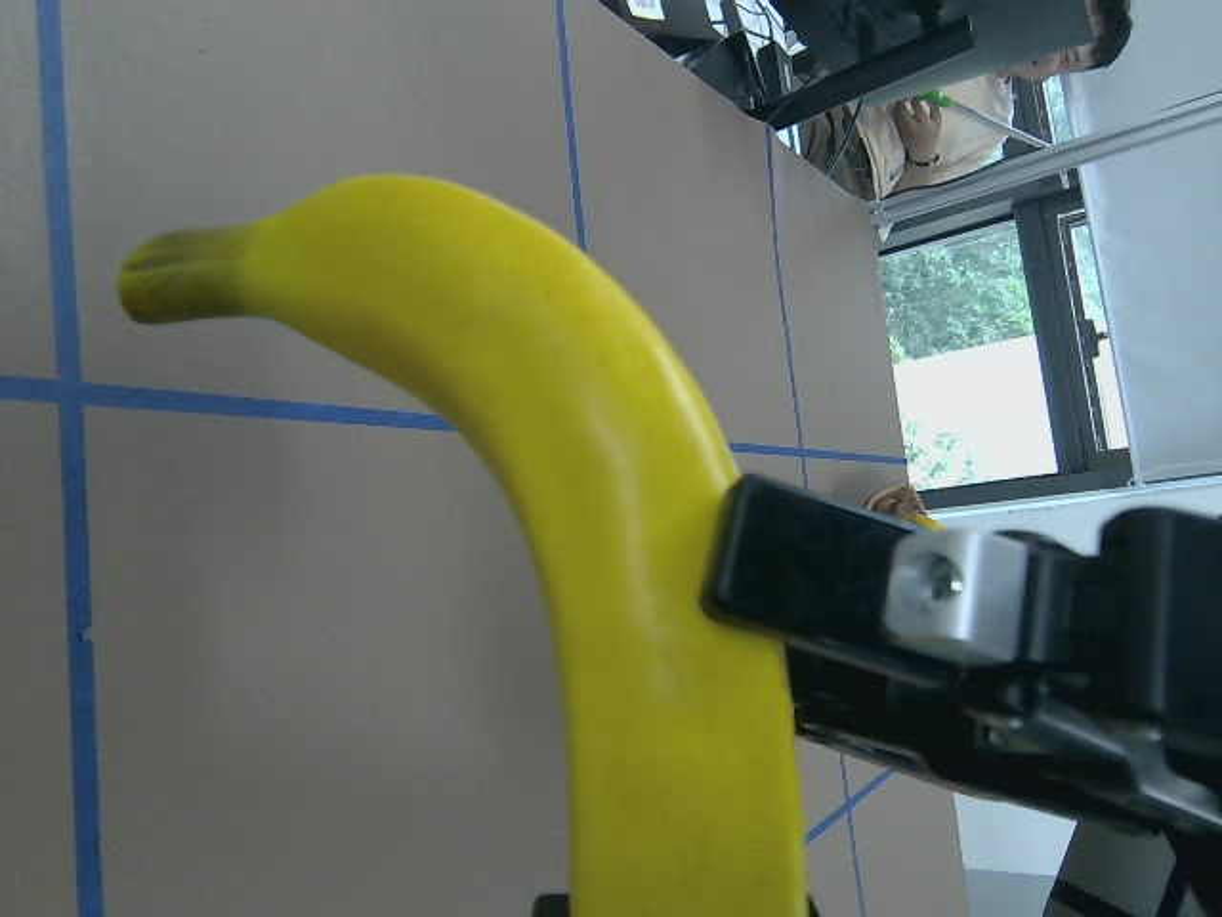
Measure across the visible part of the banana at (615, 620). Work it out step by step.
Real size ≈ 14.8 cm
Endpoints: (304, 201), (803, 873)
Size in the image = √((803 - 304)² + (873 - 201)²) = 837 px
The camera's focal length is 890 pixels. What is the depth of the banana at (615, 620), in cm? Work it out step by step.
Depth = focal length · real size / size in the image = 890 · 14.8 / 837 = 15.7 cm
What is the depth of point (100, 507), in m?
0.385
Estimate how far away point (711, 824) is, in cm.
13.6
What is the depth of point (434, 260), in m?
0.157
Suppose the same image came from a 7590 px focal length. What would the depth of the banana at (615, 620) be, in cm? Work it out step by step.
Depth = focal length · real size / size in the image = 7590 · 14.8 / 837 = 134.2 cm
